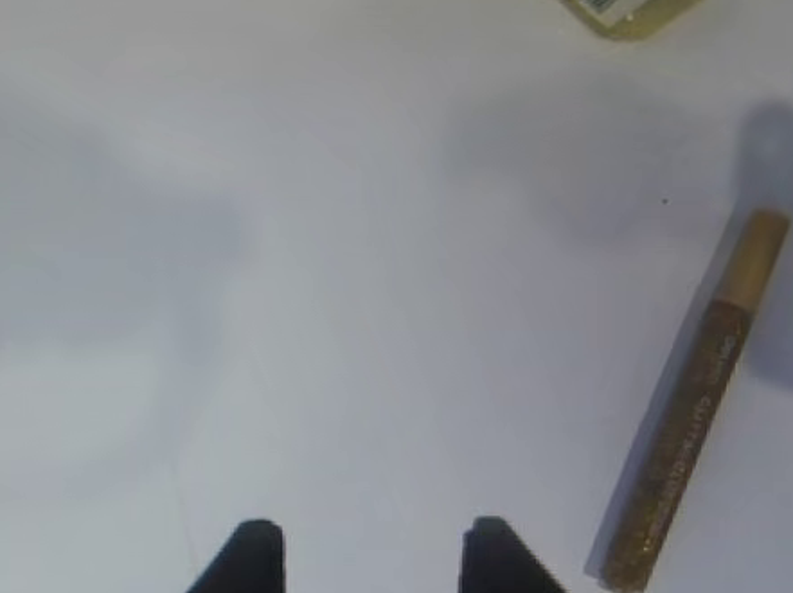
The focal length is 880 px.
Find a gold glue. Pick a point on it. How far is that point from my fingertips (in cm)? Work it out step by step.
Where the fingertips would meet: pixel (372, 580), depth: about 12.0 cm
Gold glue: pixel (689, 405), depth: about 28.0 cm
Ahead = object depth - fingertip depth = 28.0 - 12.0 = 16.0 cm
Right of the fingertips: about 10.3 cm
Down from the fingertips: about -1.4 cm
Straight-line distance = sqrt(ahead^2 + right^2 + down^2) = sqrt(16.0^2 + 10.3^2 + (-1.4)^2) = 19.1 cm
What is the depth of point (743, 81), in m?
0.287
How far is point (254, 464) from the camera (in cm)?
27.8
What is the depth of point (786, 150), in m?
0.289
